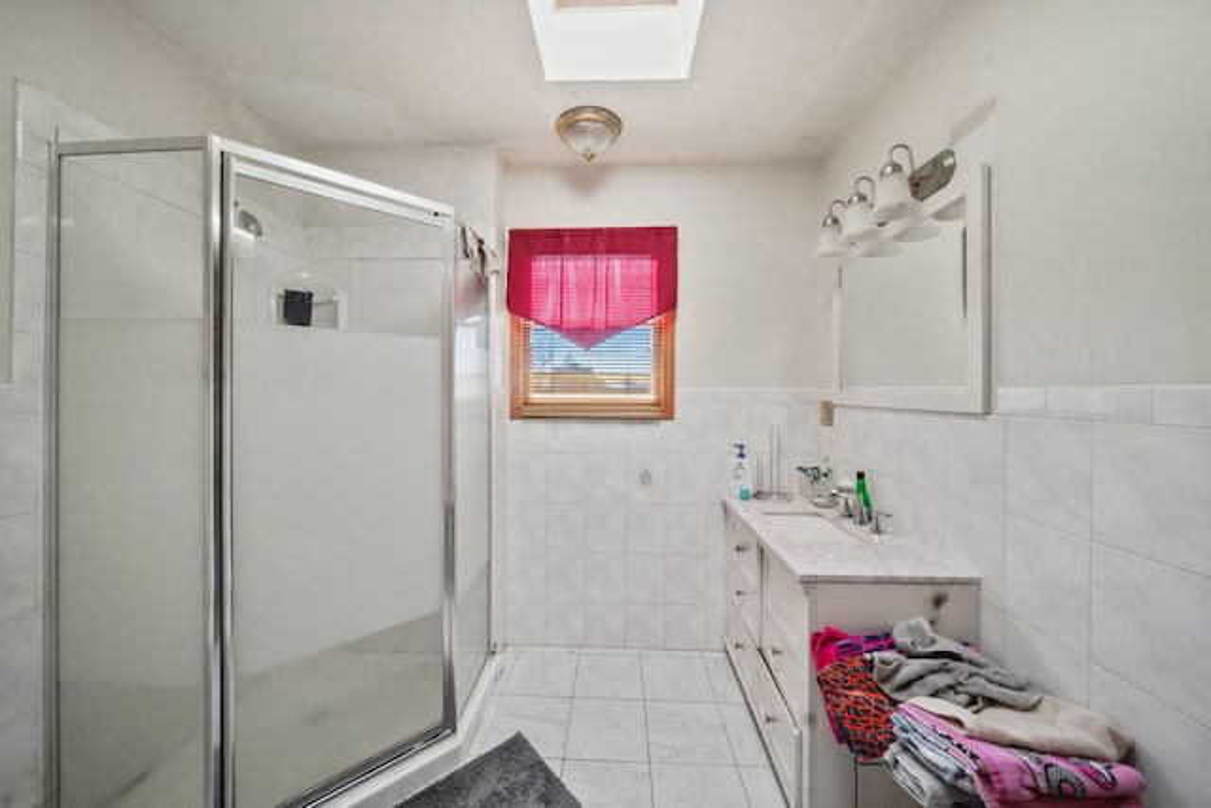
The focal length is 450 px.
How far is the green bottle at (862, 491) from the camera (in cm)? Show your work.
Opposite edges: (858, 470), (867, 509)
Physical size ~ 15.0 cm
Size in pixels = sqrt((867 - 858)**2 + (509 - 470)**2) = 40 px
Distance from the camera = focal length * physical size / size in pixels = 450 * 15.0 / 40 = 168.8 cm
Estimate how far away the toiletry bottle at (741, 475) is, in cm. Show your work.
Opposite edges: (740, 443), (743, 501)
Physical size ~ 27.6 cm
Size in pixels = sqrt((743 - 740)**2 + (501 - 443)**2) = 58 px
Distance from the camera = focal length * physical size / size in pixels = 450 * 27.6 / 58 = 214.1 cm
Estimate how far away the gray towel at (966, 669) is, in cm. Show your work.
Opposite edges: (894, 626), (1030, 709)
Physical size ~ 34.7 cm
Size in pixels = sqrt((1030 - 894)**2 + (709 - 626)**2) = 159 px
Distance from the camera = focal length * physical size / size in pixels = 450 * 34.7 / 159 = 98.2 cm
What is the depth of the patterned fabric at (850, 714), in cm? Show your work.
Opposite edges: (842, 659), (877, 760)
Physical size ~ 23.0 cm
Size in pixels = sqrt((877 - 842)**2 + (760 - 659)**2) = 107 px
Distance from the camera = focal length * physical size / size in pixels = 450 * 23.0 / 107 = 96.7 cm
